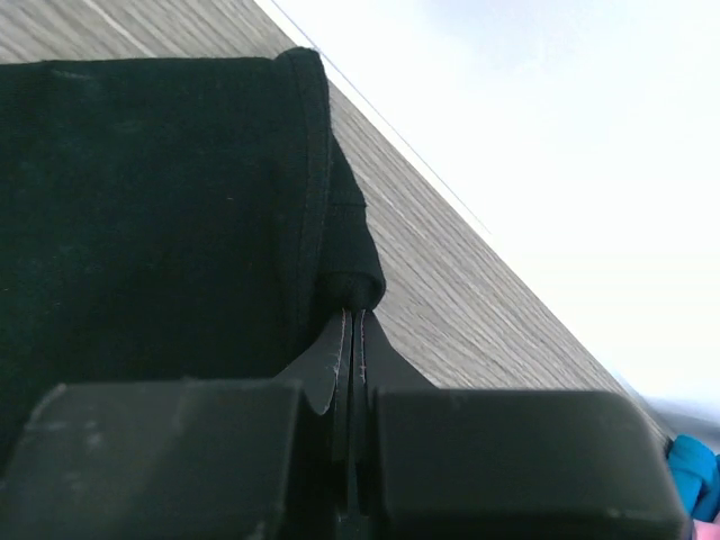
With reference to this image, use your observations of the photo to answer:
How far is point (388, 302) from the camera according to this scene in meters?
0.167

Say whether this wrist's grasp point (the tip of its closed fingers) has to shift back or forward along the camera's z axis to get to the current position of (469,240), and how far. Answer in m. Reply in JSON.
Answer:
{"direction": "forward", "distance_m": 0.043}

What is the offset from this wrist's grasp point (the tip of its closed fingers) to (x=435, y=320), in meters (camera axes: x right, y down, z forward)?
(0.033, 0.002, 0.029)

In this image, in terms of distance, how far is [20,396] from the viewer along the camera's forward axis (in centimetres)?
10.8

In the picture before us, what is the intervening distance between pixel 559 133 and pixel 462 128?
0.116ft

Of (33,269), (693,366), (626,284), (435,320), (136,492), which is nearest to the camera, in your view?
(136,492)

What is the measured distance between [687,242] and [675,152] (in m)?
0.046

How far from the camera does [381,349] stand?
0.348 ft

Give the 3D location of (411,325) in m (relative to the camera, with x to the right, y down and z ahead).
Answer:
(0.019, 0.022, 0.172)

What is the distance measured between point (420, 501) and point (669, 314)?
0.735 ft

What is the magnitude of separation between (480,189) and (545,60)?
0.217ft

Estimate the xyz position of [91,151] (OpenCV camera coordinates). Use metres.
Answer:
(-0.074, -0.033, 0.120)

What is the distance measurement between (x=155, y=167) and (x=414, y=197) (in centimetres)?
9.5

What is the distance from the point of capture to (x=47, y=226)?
0.372 ft

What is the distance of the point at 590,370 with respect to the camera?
0.237 m

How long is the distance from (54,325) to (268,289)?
5.7 cm

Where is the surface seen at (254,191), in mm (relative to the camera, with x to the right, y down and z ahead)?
(-34, -24, 139)

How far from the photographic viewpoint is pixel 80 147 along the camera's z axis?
0.390 feet

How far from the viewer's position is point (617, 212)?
6.59 inches

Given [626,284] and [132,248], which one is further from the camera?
[626,284]

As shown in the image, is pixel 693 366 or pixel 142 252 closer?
pixel 142 252

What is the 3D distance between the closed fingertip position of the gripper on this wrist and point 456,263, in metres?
0.061

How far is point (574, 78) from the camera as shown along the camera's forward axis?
0.431ft

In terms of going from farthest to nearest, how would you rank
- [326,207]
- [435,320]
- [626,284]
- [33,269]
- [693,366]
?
[693,366]
[626,284]
[435,320]
[326,207]
[33,269]

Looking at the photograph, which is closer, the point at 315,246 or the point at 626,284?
the point at 315,246

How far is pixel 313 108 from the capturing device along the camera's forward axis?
0.137 metres

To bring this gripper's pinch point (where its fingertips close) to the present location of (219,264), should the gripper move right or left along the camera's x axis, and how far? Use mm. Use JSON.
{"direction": "left", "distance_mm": 41}
